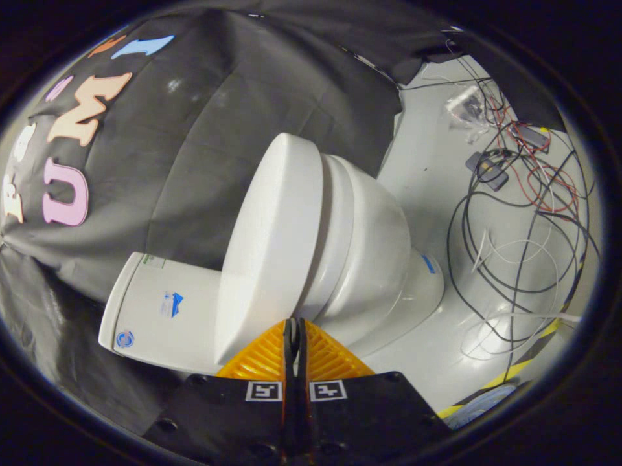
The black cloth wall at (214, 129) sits 22 inches from the camera.
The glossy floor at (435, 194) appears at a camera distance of 21 inches.
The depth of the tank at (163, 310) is 14 inches.
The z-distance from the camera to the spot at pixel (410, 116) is 27 inches.
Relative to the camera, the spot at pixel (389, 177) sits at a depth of 29 inches.
